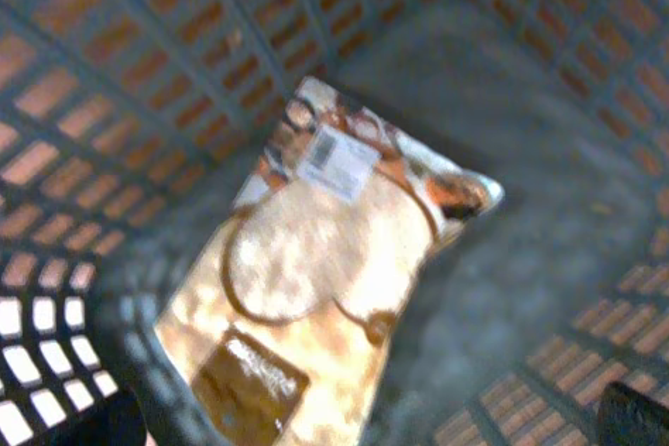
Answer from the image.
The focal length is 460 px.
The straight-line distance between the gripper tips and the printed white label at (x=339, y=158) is 24 centimetres.
